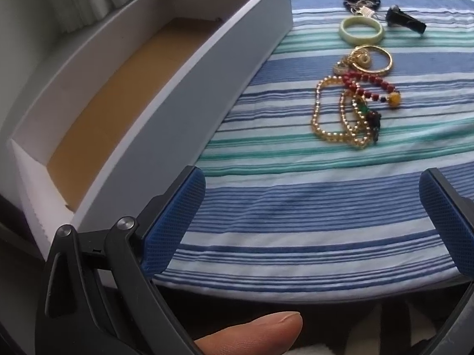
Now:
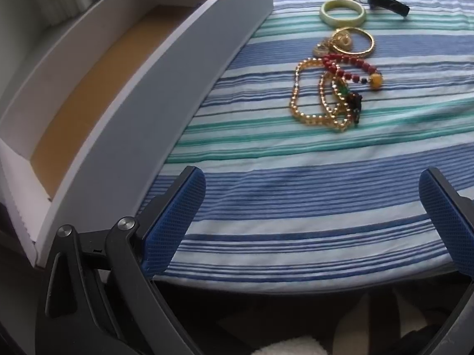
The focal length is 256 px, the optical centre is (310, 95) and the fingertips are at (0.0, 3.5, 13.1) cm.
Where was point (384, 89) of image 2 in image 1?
[402, 107]
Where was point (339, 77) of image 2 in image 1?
[359, 95]
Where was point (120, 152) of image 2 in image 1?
[145, 166]
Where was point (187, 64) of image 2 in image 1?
[211, 80]
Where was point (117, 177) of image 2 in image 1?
[140, 189]
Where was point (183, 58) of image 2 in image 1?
[208, 75]
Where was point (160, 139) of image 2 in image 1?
[182, 152]
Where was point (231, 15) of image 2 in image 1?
[253, 32]
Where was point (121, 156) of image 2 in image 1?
[146, 169]
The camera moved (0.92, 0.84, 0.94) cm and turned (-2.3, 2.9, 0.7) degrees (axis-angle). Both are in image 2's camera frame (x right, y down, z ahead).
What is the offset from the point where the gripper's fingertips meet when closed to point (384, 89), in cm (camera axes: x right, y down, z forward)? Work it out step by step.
Match in image 1: (402, 107)
Lens distortion: small
Corrected for the turn = (402, 107) rotated by (2.3, -2.9, -0.7) degrees = (388, 96)
Disparity in y = 96 - 89 = 7 px, too small to triangulate
Estimated depth ~ 29.6 cm
Right of the camera ~ 8.9 cm
Down from the camera ~ -0.7 cm
Offset = (right, down, depth) - fingertips = (8.9, -0.7, 29.6) - (0.0, 3.5, 13.1) = (8.9, -4.2, 16.5) cm
Is that point where the fingertips would close? no
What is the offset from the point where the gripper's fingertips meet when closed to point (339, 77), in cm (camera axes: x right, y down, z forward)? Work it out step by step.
Match in image 1: (359, 95)
Lens distortion: small
Corrected for the turn = (359, 95) rotated by (2.3, -2.9, -0.7) degrees = (346, 84)
Disparity in x = 346 - 339 = 7 px, too small to triangulate
Estimated depth ~ 29.8 cm
Right of the camera = (x - centre x) * depth / focal length = (339 - 310) * 29.8 / 256 = 3.4 cm
Down from the camera = (y - centre y) * depth / focal length = (77 - 95) * 29.8 / 256 = -2.1 cm
Offset = (right, down, depth) - fingertips = (3.4, -2.1, 29.8) - (0.0, 3.5, 13.1) = (3.4, -5.6, 16.7) cm
Is that point where the fingertips would close? no
